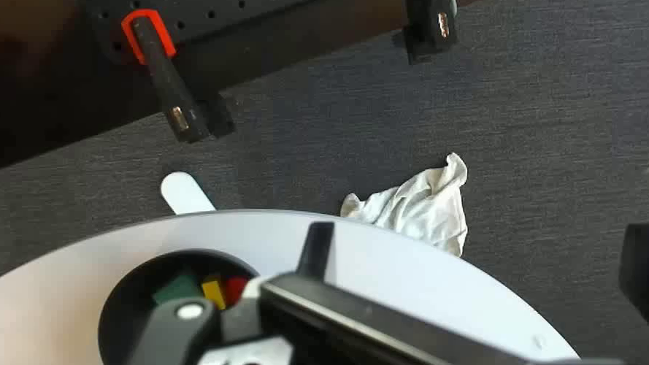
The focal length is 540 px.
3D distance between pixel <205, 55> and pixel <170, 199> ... 87.5 cm
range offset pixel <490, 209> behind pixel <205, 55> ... 85.2 cm
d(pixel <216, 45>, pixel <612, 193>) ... 118.1 cm
